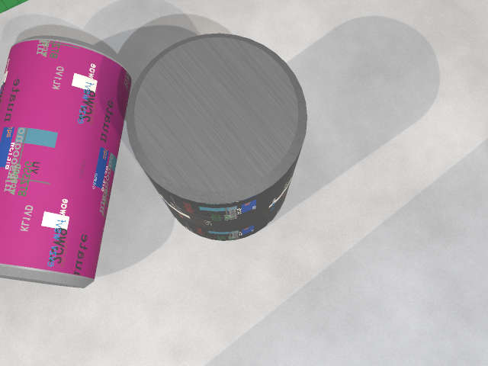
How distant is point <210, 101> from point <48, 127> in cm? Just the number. 9
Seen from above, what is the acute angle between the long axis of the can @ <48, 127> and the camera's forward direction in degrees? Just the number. 7
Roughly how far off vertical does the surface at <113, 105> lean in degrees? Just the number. 21
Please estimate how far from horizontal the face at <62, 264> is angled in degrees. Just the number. 48
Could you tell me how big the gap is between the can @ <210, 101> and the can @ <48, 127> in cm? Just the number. 2
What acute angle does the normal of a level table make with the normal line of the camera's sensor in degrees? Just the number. 14
